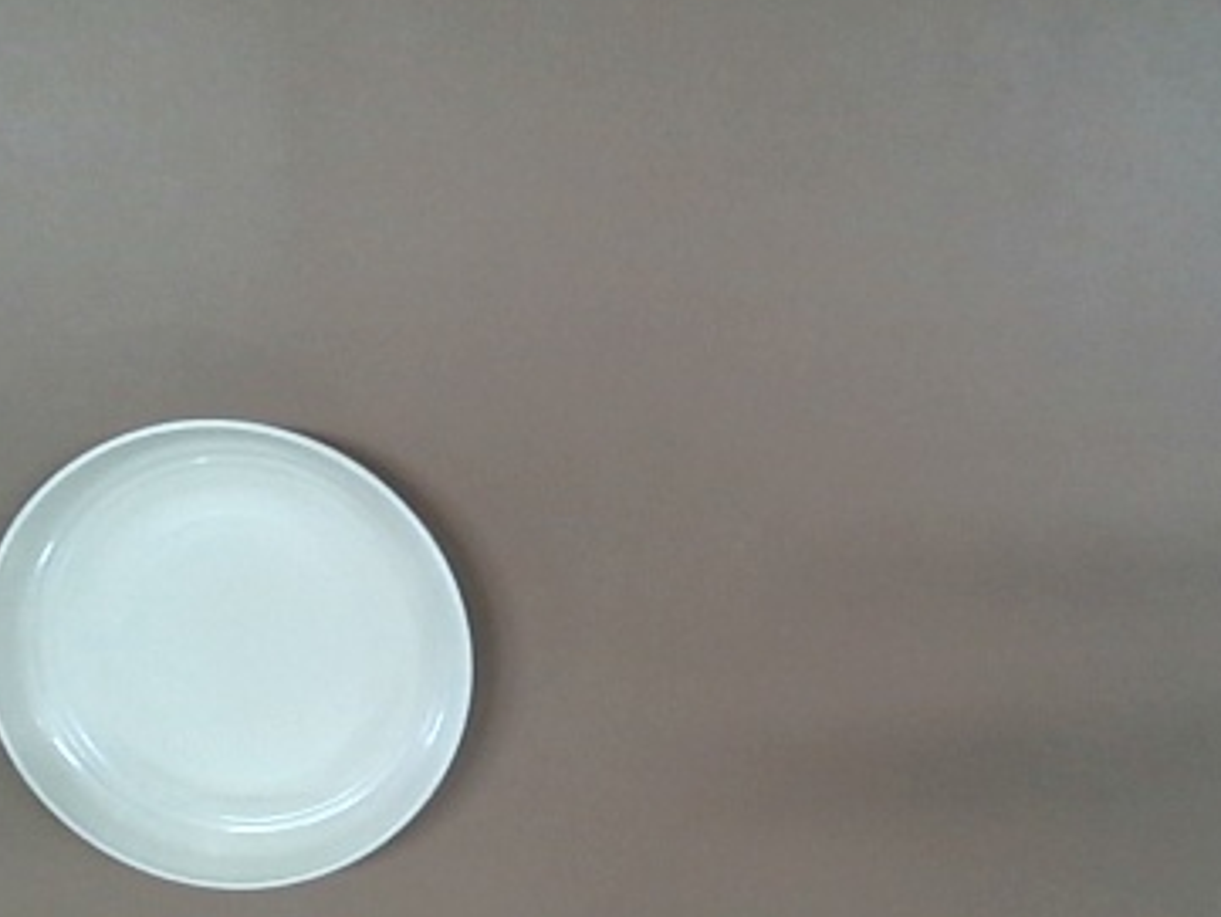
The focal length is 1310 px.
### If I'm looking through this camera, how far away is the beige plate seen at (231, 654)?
21.7 inches.

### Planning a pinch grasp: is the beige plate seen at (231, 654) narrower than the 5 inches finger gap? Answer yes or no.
No.

